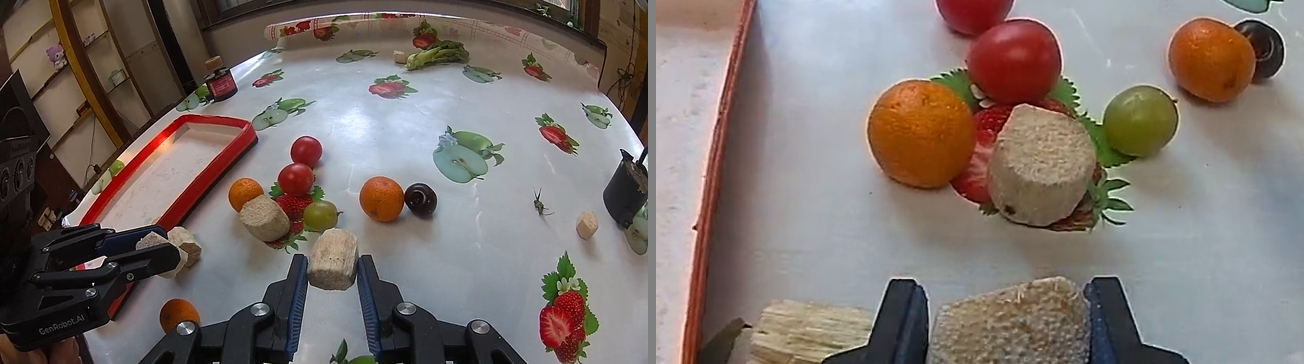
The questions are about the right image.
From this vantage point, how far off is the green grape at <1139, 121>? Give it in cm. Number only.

22.9

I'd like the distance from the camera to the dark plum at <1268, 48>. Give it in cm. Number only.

27.0

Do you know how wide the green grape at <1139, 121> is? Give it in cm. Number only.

2.8

